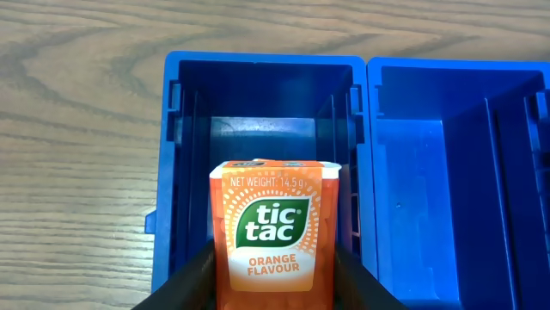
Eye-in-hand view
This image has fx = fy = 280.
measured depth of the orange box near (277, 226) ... 7.6 cm
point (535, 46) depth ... 23.7 cm
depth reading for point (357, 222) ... 12.9 cm
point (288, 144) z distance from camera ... 21.2 cm
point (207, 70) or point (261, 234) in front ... point (261, 234)
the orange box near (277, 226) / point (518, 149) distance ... 16.1 cm
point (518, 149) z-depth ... 15.5 cm
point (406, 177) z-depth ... 21.1 cm
